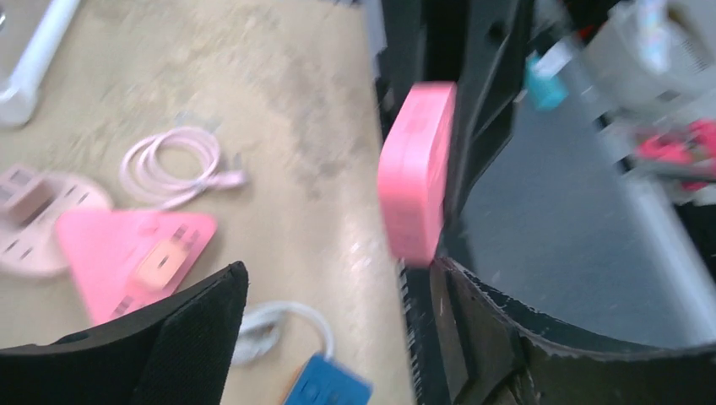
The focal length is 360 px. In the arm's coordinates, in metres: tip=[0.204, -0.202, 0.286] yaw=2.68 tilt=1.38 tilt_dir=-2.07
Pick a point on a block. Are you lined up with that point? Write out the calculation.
Block: pixel (414, 169)
Spot straight below the gripper: (288, 359)
Error right in the image ≈ 0.011 m
Error up in the image ≈ 0.014 m
Image right, in the arm's axes = (cos(yaw), sin(yaw)) = (cos(2.68), sin(2.68)) = (-0.895, 0.445)
Image up, in the arm's axes = (-sin(yaw), cos(yaw)) = (-0.445, -0.895)
Move = error right × image right + error up × image up = 0.011 × (-0.895, 0.445) + 0.014 × (-0.445, -0.895) = (-0.016, -0.008) m
New position = tip + move = (0.204, -0.202) + (-0.016, -0.008) = (0.188, -0.210) m
Length of the move = √((-0.016)² + (-0.008)²) = 0.018 m
Lined up (within 0.02 m)? 0.018 < 0.02, so yes
